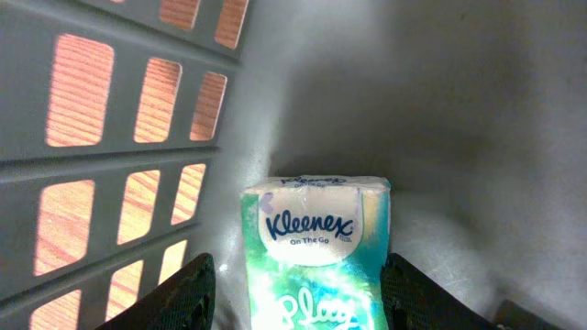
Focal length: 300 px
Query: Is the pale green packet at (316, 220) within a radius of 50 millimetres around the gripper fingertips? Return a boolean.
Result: True
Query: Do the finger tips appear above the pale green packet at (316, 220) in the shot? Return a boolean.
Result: False
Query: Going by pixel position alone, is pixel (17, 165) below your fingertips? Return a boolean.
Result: False
